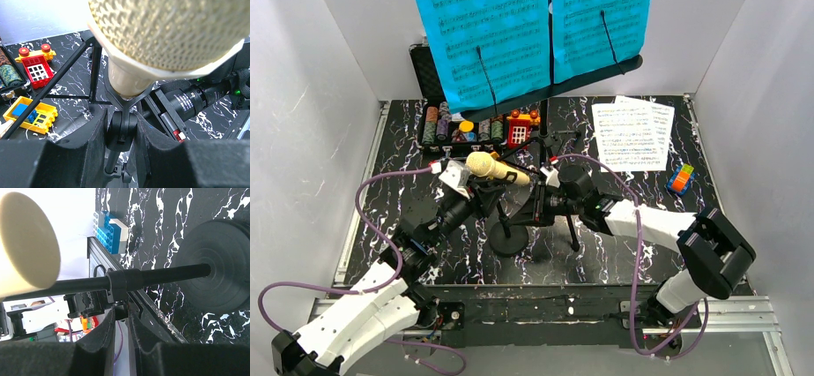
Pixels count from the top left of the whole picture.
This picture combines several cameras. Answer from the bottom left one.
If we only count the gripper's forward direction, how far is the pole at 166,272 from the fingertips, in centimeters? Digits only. 3.9
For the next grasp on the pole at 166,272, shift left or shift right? right
